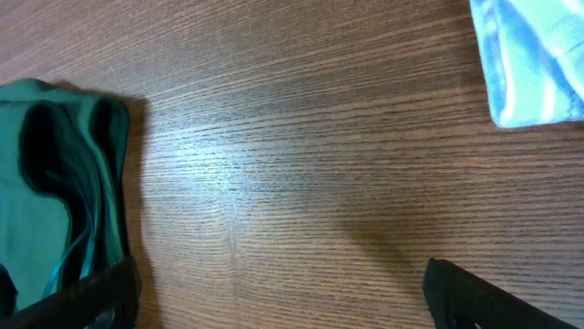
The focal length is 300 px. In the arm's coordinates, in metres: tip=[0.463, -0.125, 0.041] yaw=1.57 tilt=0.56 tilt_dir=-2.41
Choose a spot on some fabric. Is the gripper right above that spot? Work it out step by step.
Fabric: pixel (530, 36)
Going straight down, the gripper lands at: (331, 234)
Error right in the image ≈ 0.070 m
Error up in the image ≈ 0.074 m
Image right, in the arm's axes = (cos(yaw), sin(yaw)) = (cos(1.57), sin(1.57)) = (0.001, 1.000)
Image up, in the arm's axes = (-sin(yaw), cos(yaw)) = (-1.000, 0.001)
Move = error right × image right + error up × image up = 0.070 × (0.001, 1.000) + 0.074 × (-1.000, 0.001) = (-0.074, 0.070) m
Goal = tip + move = (0.463, -0.125) + (-0.074, 0.070) = (0.389, -0.055) m
Length of the move = √((-0.074)² + 0.070²) = 0.102 m
Lined up (within 0.02 m)? 0.102 ≥ 0.02, so no
